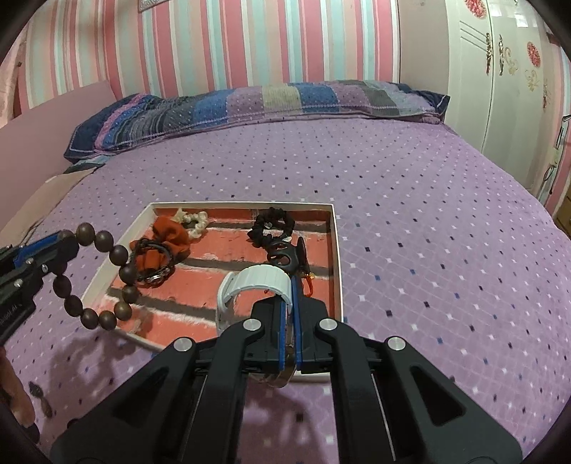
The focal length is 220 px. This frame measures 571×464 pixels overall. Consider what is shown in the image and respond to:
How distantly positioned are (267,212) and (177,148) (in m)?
0.614

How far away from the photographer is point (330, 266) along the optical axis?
0.274 metres

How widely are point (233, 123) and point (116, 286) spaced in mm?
803

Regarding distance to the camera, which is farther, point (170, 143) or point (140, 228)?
point (170, 143)

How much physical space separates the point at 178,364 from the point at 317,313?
5.9cm

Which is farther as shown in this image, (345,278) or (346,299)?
(345,278)

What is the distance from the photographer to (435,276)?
0.783ft

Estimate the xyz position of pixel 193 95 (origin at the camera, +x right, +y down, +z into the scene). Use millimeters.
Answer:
(-663, -957, 1304)

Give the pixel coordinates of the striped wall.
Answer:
(250, 36)

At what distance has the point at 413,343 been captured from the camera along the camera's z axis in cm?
17.9

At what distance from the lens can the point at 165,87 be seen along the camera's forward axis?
1233 mm

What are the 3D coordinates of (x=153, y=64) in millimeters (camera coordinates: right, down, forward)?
(-982, -1220, 1091)

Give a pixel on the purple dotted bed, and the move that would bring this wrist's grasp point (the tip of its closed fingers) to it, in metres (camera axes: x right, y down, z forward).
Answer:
(428, 214), offset (0.257, -0.059, 0.206)

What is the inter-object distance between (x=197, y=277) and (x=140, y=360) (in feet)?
0.442

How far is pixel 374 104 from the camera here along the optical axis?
863 millimetres

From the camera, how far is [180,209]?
0.346 meters

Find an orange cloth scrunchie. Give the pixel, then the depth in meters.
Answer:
(171, 236), 0.276 meters

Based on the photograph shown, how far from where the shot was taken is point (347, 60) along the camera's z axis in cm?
116.8

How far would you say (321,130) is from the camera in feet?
2.374

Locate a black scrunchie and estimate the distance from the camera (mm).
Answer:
(271, 225), 336 mm

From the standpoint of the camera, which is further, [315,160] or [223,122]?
[223,122]
